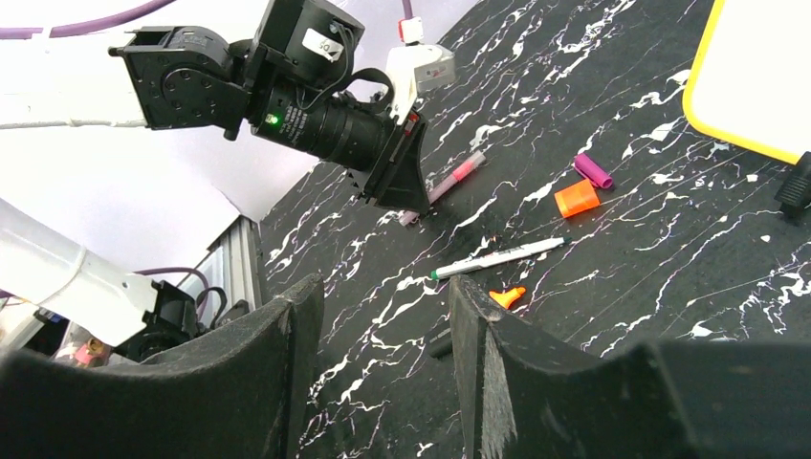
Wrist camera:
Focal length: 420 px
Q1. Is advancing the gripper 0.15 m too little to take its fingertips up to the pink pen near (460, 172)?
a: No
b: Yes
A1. b

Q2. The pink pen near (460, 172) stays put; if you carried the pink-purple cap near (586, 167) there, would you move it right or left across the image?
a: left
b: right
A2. a

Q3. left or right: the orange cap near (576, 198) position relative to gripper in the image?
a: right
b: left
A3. a

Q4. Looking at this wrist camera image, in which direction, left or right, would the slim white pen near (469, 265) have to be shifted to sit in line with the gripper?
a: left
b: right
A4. a

